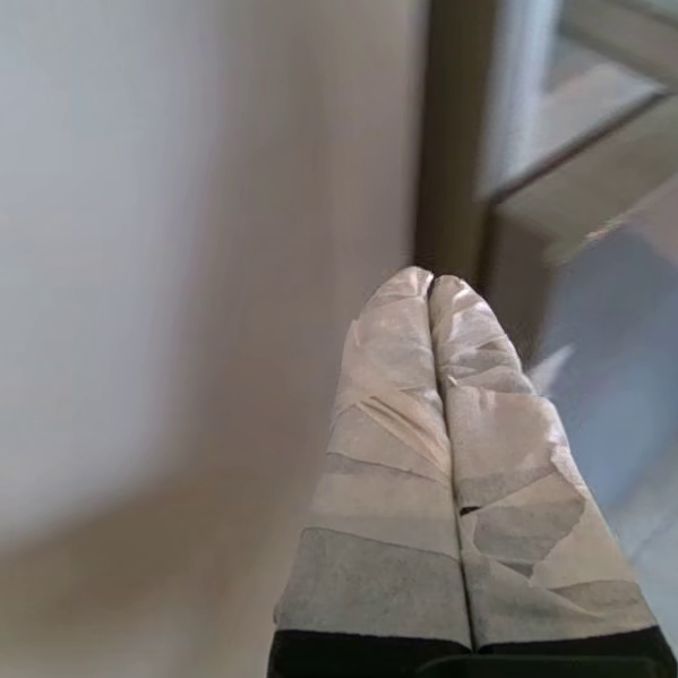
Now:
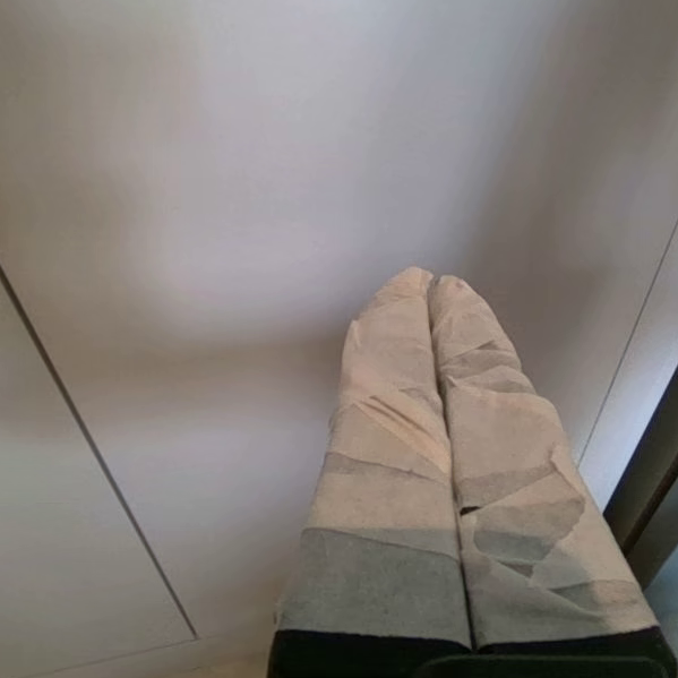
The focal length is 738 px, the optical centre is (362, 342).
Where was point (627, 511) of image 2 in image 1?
hidden
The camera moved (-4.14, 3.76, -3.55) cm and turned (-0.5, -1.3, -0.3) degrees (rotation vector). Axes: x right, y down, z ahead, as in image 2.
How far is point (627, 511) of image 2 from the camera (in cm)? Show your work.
Match in image 1: hidden, so can't triangulate
Depth ≈ 93.5 cm
